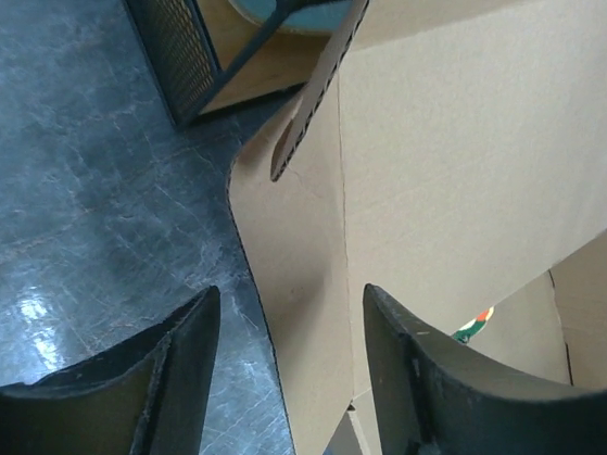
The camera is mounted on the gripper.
nearer the camera? the point at [154, 8] or the point at [574, 353]
The point at [154, 8]

how far between the point at [599, 306] and the point at [574, 353]
6.8 centimeters

Is the point at [599, 306] more than 76 centimeters from where the picture was taken?
Nope

What depth does the camera see the point at [110, 37] at?
22.2 centimeters

Tell me how far into the scene the point at [149, 12] sits, measured from the camera.
19.6 centimeters

Looking at this photo, what's the depth of the point at [564, 71]?
20.0 centimeters

Could you estimate how far the point at [430, 295] is from the camera?
22.5 centimeters

